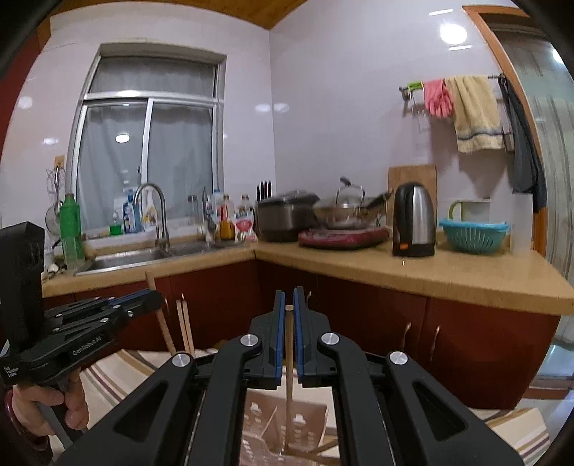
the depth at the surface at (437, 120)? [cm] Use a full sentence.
The estimated depth of the surface at (437, 120) from the camera is 72.1 centimeters.

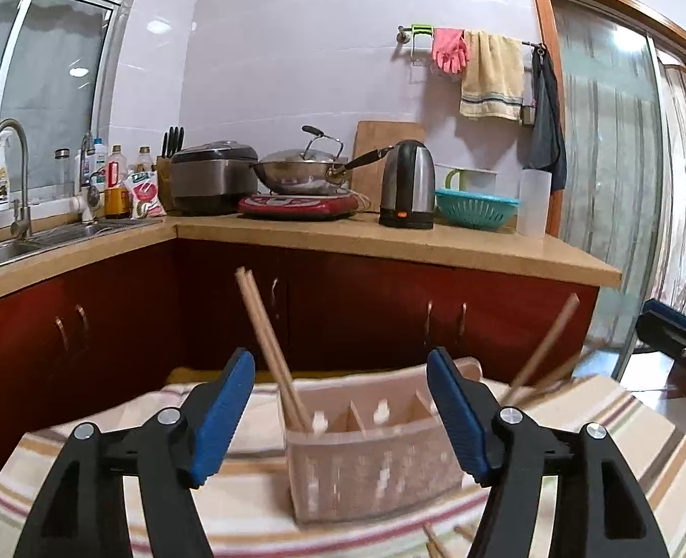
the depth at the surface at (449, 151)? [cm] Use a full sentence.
The estimated depth of the surface at (449, 151) from the camera is 104.4 centimeters.

